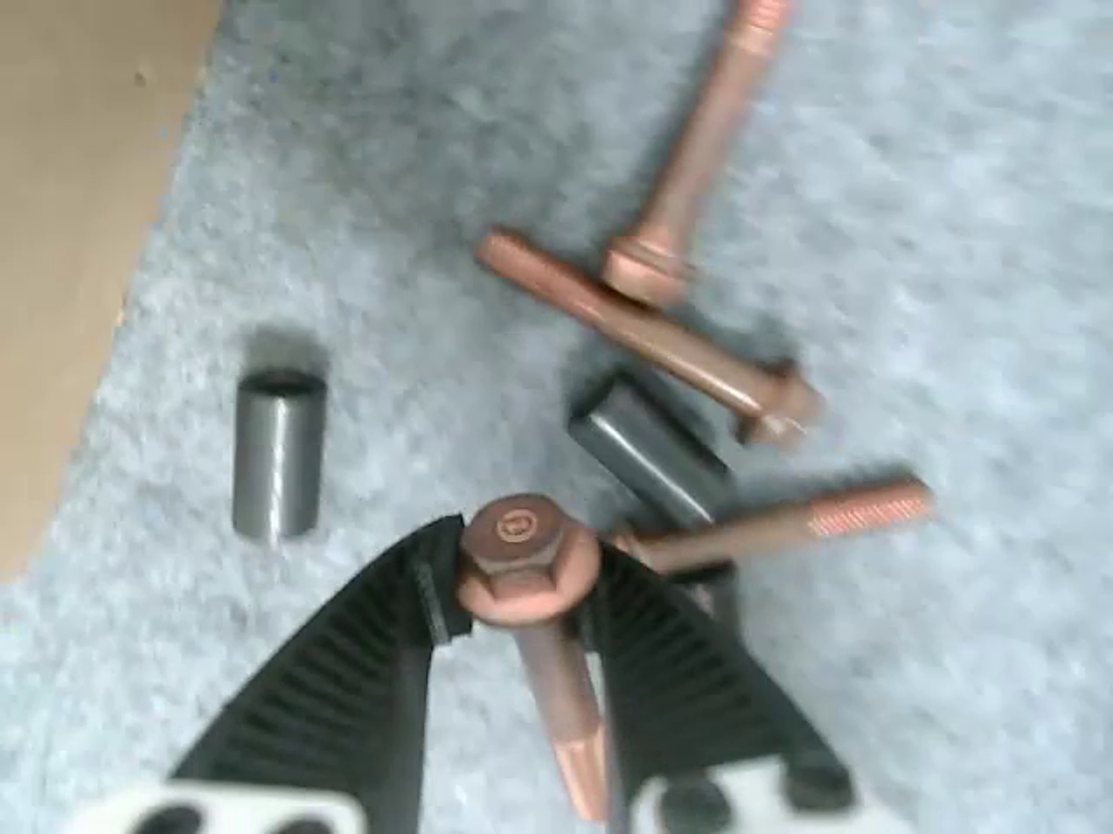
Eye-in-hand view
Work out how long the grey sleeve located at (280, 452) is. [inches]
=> Somewhere around 1.5 in.
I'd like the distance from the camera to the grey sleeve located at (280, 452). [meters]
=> 0.158 m.
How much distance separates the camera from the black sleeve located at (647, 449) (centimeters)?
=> Roughly 16.0 cm from the viewpoint.
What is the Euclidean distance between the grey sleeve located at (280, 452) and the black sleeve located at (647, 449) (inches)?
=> About 2.9 in, straight-line.
